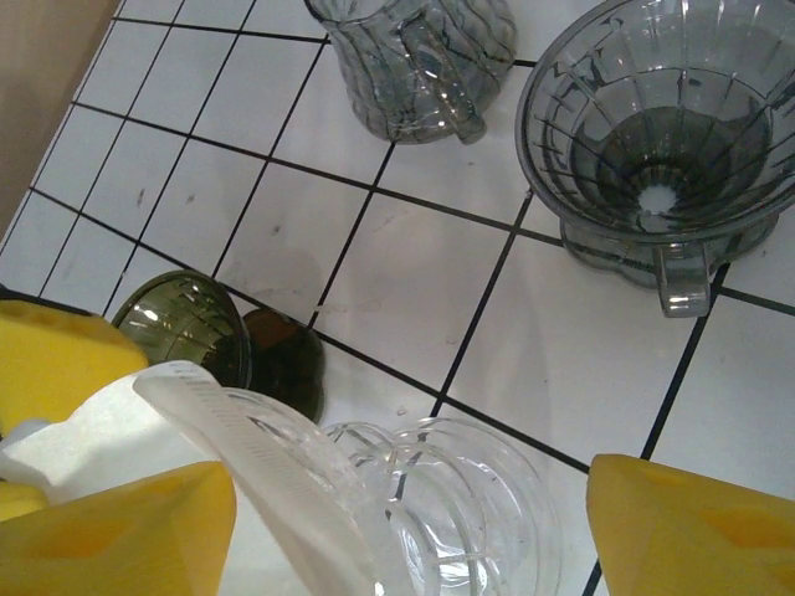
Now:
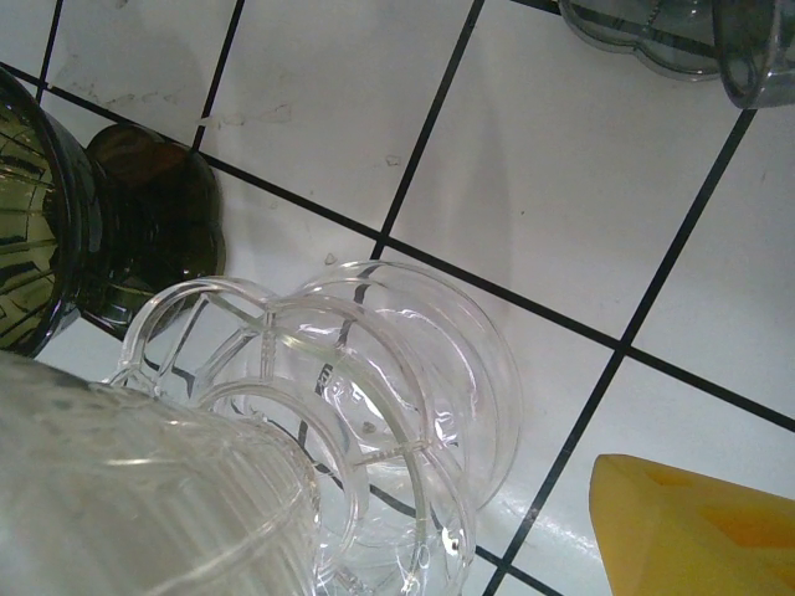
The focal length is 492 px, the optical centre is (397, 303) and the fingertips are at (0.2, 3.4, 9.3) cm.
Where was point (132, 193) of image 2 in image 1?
[262, 354]
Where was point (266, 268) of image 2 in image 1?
[355, 415]
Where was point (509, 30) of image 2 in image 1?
[534, 257]
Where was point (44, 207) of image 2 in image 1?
[203, 361]
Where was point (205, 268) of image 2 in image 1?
[308, 412]
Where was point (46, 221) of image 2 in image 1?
[205, 368]
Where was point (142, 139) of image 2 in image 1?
[275, 319]
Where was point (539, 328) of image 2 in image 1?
[571, 476]
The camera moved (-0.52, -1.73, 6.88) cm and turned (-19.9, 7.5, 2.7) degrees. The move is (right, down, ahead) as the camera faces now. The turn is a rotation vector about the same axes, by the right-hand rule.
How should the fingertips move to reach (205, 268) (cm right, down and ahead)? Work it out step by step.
Same point in image 1: (308, 412)
Lens distortion: small
With the camera's turn undone = (308, 412) rotated by (19.9, -7.5, -2.7) degrees = (242, 245)
Disparity in x = 242 - 205 = 37 px
Pixels from centre = 242 - 397 = -155 px
Depth = (focal length · move right - pixels from centre · move ahead) / disparity = (492 · (-0.52) - (-155) · 6.88) / 37 = (-255.84 - (-1066.4)) / 37 = 810.56 / 37 = 21.9 cm
Right of the camera = (x - centre x) · depth / focal length = (205 - 397) · 21.9 / 492 = -8.5 cm
Down from the camera = (y - centre y) · depth / focal length = (268 - 303) · 21.9 / 492 = -1.6 cm
Offset = (right, down, depth) - fingertips = (-8.5, -1.6, 21.9) - (0.2, 3.4, 9.3) = (-8.7, -5.0, 12.6) cm
Between the fingers? no
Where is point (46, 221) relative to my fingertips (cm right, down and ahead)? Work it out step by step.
Same point in image 1: (205, 368)
Lens distortion: small
With the camera's turn undone = (205, 368) rotated by (19.9, -7.5, -2.7) degrees = (122, 205)
Disparity in x = 122 - 46 = 76 px
Pixels from centre = 122 - 397 = -275 px
Depth = (focal length · move right - pixels from centre · move ahead) / disparity = (492 · (-0.52) - (-275) · 6.88) / 76 = (-255.84 - (-1892)) / 76 = 1636.16 / 76 = 21.5 cm
Right of the camera = (x - centre x) · depth / focal length = (46 - 397) · 21.5 / 492 = -15.3 cm
Down from the camera = (y - centre y) · depth / focal length = (221 - 303) · 21.5 / 492 = -3.6 cm
Offset = (right, down, depth) - fingertips = (-15.3, -3.6, 21.5) - (0.2, 3.4, 9.3) = (-15.5, -7.0, 12.2) cm
Between the fingers? no
